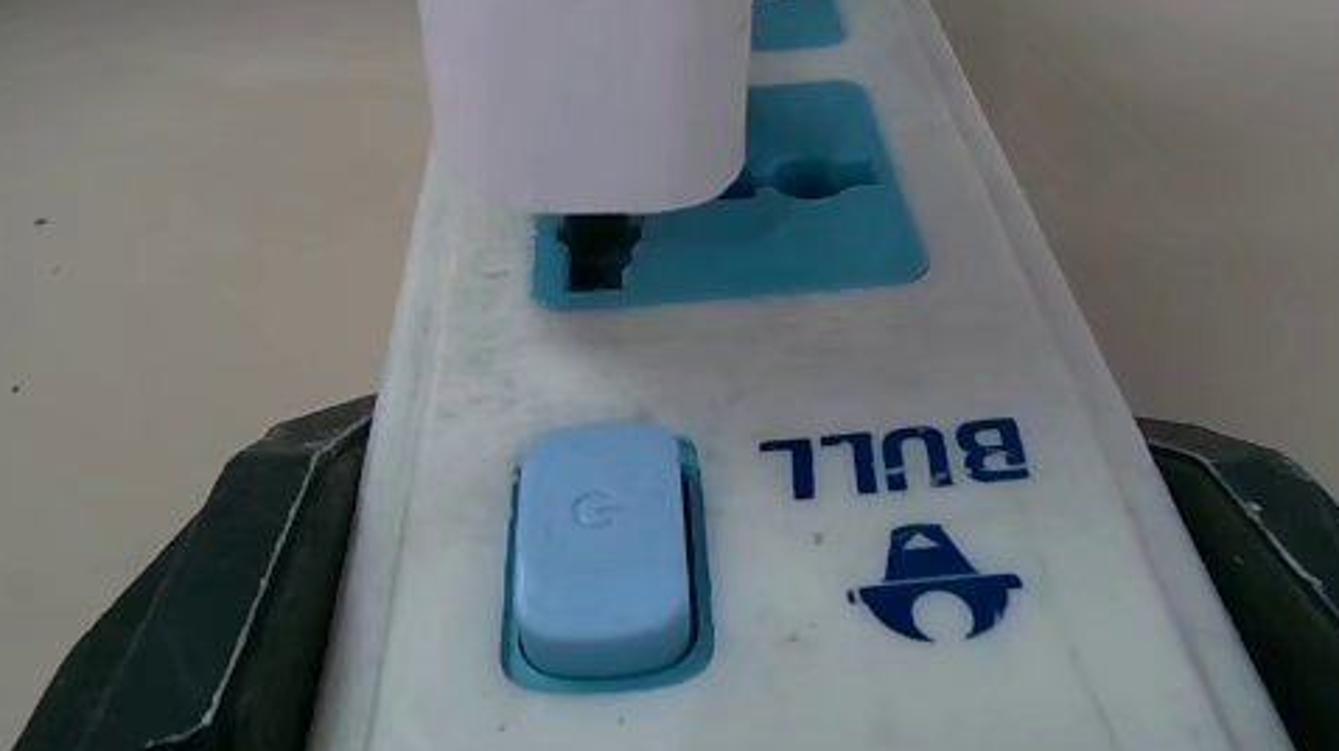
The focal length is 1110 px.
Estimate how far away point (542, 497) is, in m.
0.072
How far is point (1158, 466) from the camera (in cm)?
8.0
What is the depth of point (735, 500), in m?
0.075
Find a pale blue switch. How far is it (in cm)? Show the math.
Location: (598, 550)
Opposite edges: (514, 550), (687, 550)
Apparent size = 687 - 514 = 173 px
Real size ≈ 1.1 cm
Depth = focal length * real size / apparent size = 1110 * 1.1 / 173 = 7.1 cm
